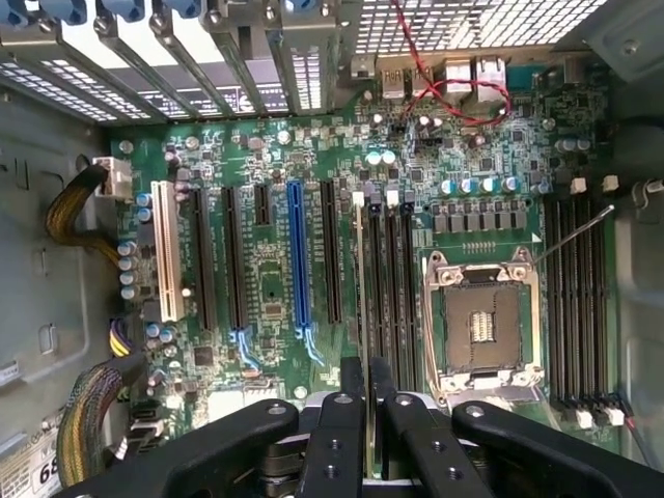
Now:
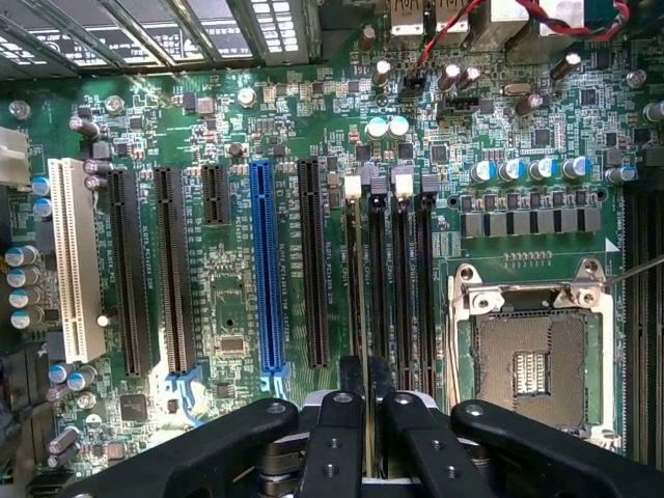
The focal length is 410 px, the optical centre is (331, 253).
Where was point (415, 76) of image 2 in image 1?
[399, 125]
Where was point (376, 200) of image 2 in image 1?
[373, 208]
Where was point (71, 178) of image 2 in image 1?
[166, 195]
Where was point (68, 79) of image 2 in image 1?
[159, 125]
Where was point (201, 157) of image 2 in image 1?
[252, 178]
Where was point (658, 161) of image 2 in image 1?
[565, 179]
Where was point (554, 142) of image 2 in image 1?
[495, 167]
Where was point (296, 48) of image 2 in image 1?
[319, 104]
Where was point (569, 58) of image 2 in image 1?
[501, 112]
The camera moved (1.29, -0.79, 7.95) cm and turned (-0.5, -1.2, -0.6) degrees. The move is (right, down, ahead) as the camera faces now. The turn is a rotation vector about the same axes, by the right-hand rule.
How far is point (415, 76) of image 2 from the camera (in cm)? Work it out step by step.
In image 1: (399, 125)
Lens distortion: small
With the camera's turn undone = (399, 125) rotated by (0.5, 1.2, 0.6) degrees = (409, 121)
Disparity in y = 121 - 76 = 45 px
Pixels from centre = 121 - 253 = -132 px
Depth = (focal length * move down - pixels from centre * move ahead) / disparity = (410 * (-0.79) - (-132) * 7.95) / 45 = (-323.9 - (-1049.4)) / 45 = 725.5 / 45 = 16.1 cm
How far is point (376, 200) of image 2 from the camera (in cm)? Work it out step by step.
In image 1: (373, 208)
Lens distortion: small
With the camera's turn undone = (373, 208) rotated by (0.5, 1.2, 0.6) degrees = (382, 205)
Disparity in x = 382 - 376 = 6 px, too small to triangulate
Depth ~ 16.6 cm
